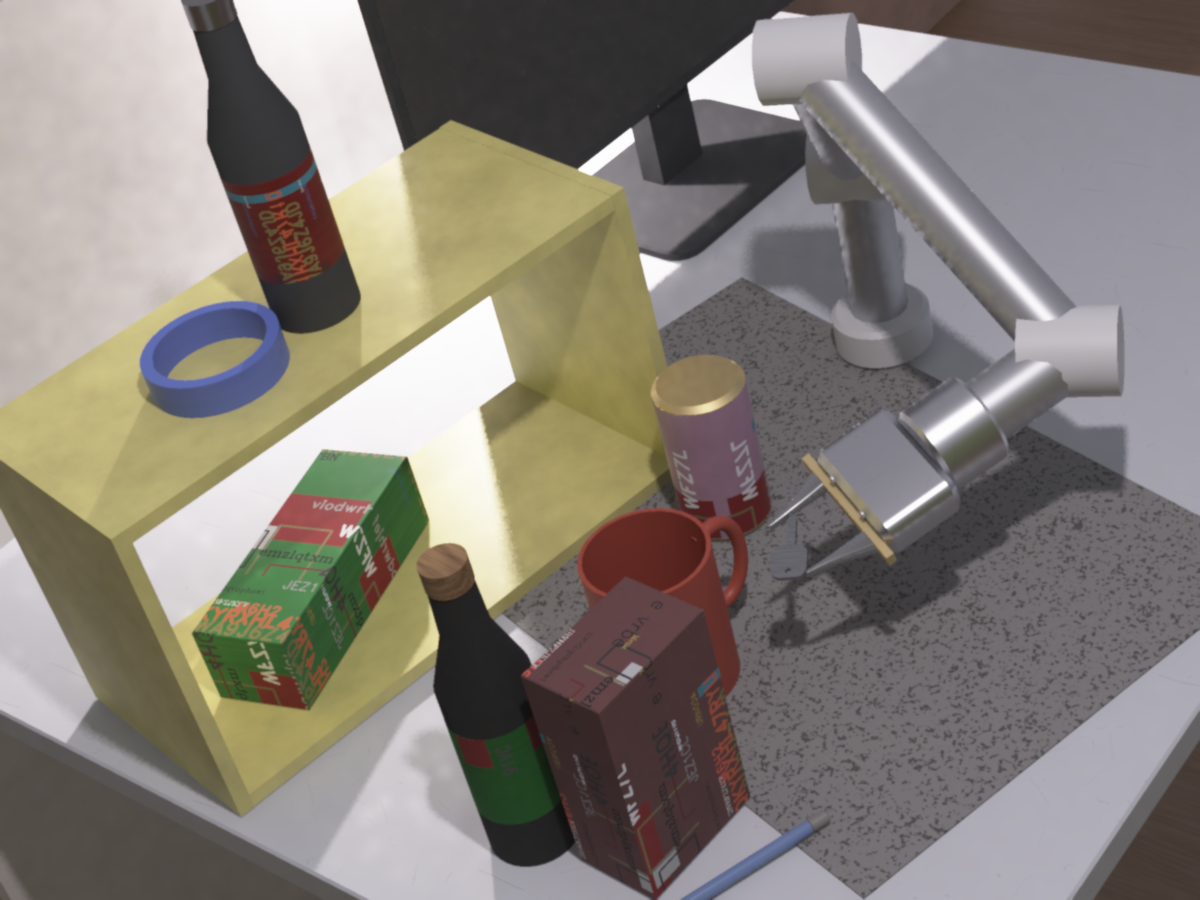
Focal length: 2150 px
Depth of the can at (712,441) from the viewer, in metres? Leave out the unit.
1.47
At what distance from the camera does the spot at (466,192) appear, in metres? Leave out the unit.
1.50
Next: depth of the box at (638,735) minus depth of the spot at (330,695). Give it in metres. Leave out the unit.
-0.25
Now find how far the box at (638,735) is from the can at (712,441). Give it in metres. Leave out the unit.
0.30
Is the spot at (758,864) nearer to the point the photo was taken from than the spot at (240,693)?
yes
